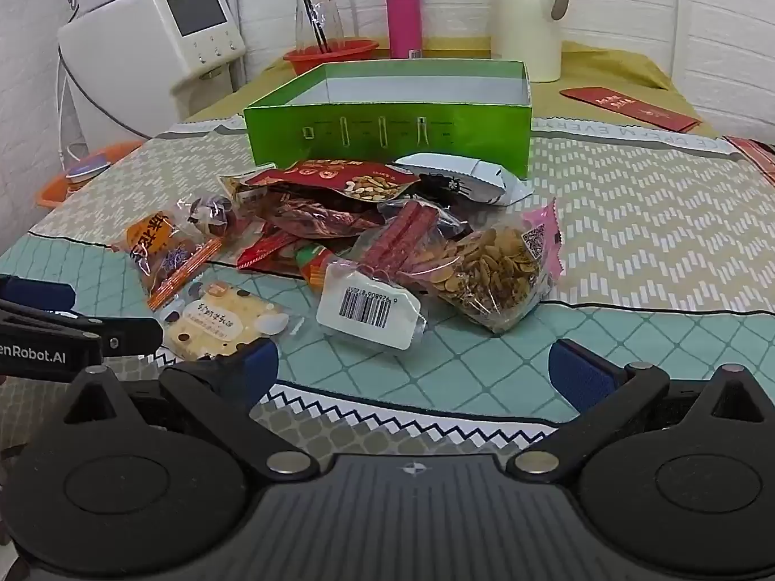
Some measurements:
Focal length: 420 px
### I'd like to know the width of the white barcode packet. Measure in cm. Answer in JSON.
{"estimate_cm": 3.0}

### Which has more distance from the camera: the green box or the white barcode packet? Answer in JSON.
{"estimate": "green box"}

### If I drew a straight line from the white barcode packet at (358,306) to the green box at (374,109), how long would it be, in cm? Answer in JSON.
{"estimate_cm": 21.4}

